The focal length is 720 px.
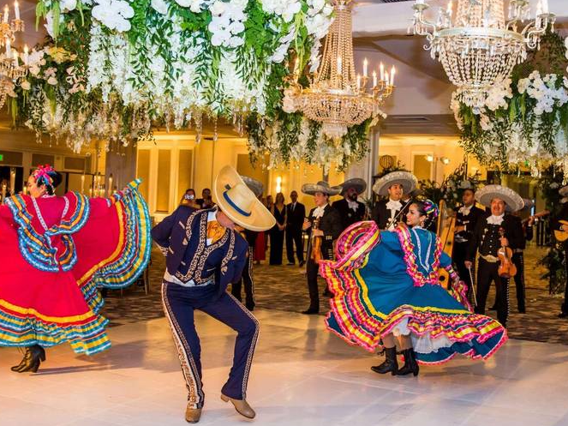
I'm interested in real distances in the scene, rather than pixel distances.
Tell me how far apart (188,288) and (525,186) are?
61.7ft

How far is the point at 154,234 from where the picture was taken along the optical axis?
4710 millimetres

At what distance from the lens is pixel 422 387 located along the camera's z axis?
18.6 ft

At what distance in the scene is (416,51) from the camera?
37.4ft

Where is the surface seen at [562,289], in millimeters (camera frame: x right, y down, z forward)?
(4598, 1261, 11751)

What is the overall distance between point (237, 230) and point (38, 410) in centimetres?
174

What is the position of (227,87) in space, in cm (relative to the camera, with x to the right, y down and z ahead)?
(-30, -67, 387)

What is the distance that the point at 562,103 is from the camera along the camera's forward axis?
727cm

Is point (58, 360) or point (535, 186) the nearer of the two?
point (58, 360)

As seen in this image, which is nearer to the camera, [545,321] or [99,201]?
[99,201]

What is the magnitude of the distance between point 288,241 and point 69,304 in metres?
11.0

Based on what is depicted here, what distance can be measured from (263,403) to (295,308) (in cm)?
452

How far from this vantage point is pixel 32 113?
879 centimetres

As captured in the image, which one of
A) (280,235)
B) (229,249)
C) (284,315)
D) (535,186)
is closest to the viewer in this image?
(229,249)

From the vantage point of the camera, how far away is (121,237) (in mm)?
5906

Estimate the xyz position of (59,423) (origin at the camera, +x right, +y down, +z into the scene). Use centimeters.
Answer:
(-138, 130, 453)

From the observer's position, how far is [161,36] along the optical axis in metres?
3.71

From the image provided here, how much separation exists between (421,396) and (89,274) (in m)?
2.79

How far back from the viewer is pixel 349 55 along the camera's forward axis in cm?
722

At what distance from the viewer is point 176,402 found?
16.5 feet

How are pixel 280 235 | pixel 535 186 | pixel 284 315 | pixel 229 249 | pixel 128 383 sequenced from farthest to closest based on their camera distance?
pixel 280 235
pixel 535 186
pixel 284 315
pixel 128 383
pixel 229 249

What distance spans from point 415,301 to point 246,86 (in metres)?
2.65
